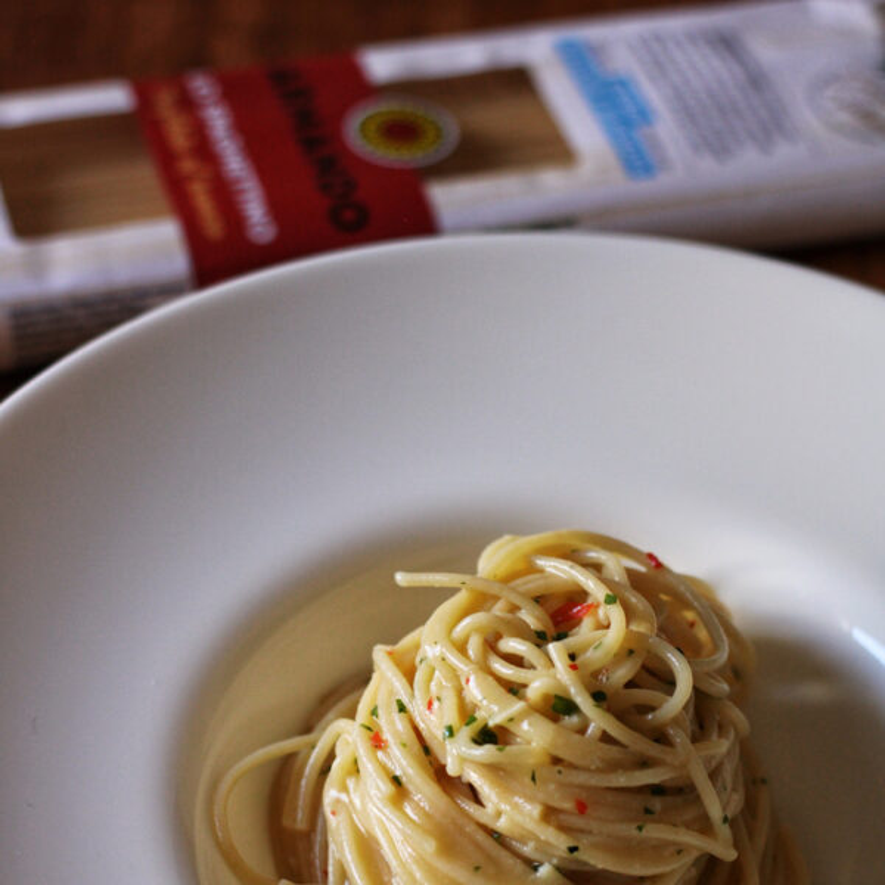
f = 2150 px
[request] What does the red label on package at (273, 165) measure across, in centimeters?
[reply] 7.7 centimeters
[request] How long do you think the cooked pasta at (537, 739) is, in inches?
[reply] 4.0 inches
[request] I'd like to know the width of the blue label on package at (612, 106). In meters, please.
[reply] 0.014 meters
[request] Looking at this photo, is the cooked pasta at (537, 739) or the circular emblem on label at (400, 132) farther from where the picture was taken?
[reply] The circular emblem on label
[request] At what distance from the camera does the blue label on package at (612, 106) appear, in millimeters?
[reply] 584 millimeters
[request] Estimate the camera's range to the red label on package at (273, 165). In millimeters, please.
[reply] 556 millimeters
